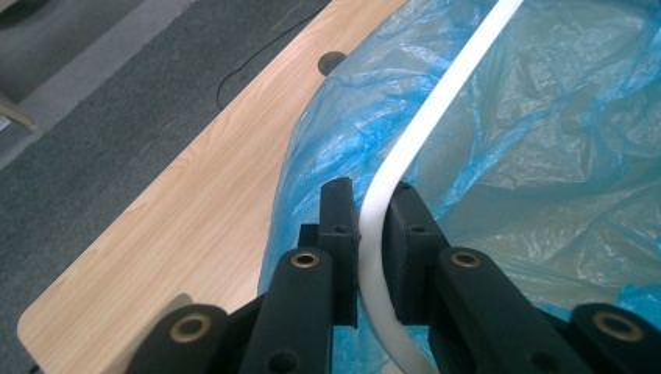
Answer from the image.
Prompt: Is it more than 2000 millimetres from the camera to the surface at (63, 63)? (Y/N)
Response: N

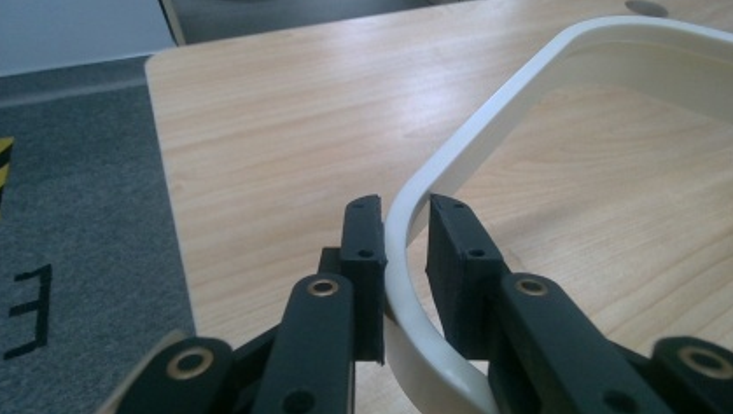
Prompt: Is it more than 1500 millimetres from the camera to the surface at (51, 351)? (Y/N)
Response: N

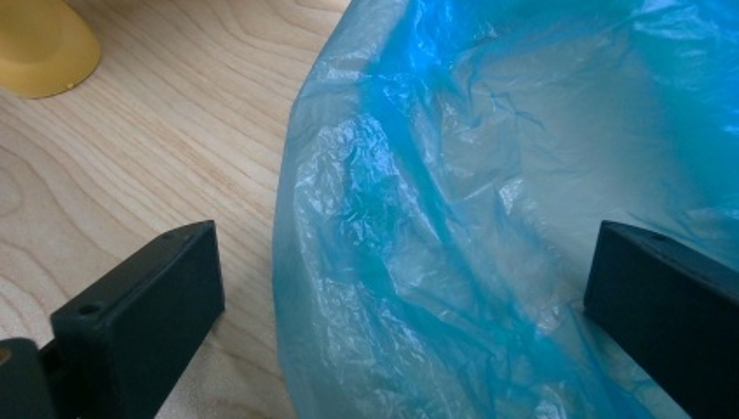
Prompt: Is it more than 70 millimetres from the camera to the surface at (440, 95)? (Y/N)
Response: Y

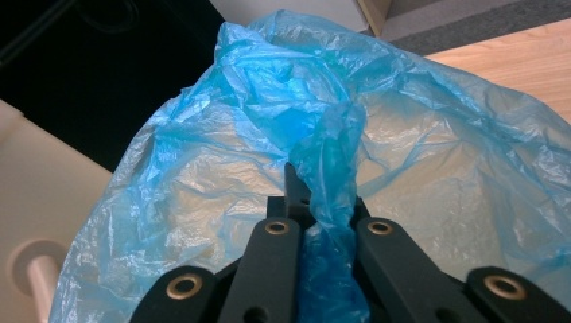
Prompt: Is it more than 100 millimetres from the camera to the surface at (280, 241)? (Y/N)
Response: N

